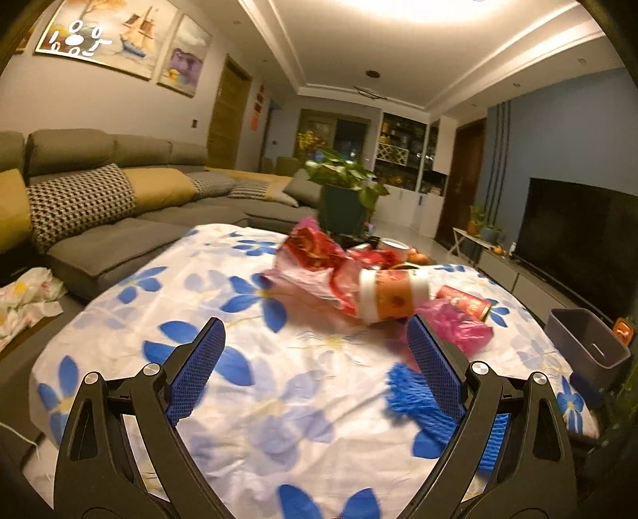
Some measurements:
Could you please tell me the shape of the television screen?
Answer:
Rectangular
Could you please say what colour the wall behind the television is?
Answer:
The wall behind the television is blue-grey.
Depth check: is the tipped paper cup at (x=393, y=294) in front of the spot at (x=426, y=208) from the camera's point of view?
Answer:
yes
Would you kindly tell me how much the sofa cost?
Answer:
I'm sorry, but I can't tell the sofa's price from the photo.
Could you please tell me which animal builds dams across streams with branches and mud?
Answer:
Beavers build dams across streams with branches and mud.
